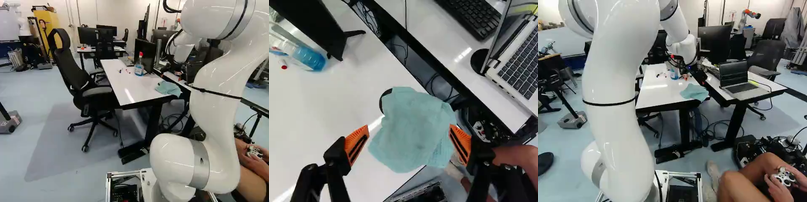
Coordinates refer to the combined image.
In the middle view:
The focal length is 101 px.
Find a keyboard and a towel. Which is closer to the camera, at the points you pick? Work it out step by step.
Keyboard: at (471, 17), depth ~ 29.1 cm
Towel: at (416, 126), depth ~ 23.9 cm
Comparison: 23.9 < 29.1
Closer to the camera: towel
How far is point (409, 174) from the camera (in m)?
0.266
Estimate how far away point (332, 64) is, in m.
0.335
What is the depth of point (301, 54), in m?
0.266
